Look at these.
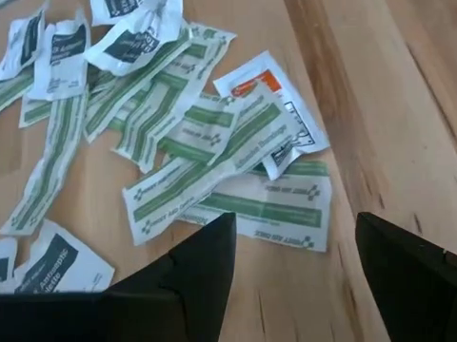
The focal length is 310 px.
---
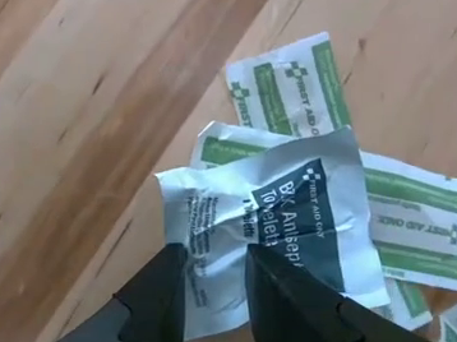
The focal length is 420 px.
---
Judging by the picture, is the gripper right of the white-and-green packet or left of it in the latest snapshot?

left

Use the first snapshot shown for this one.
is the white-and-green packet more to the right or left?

left

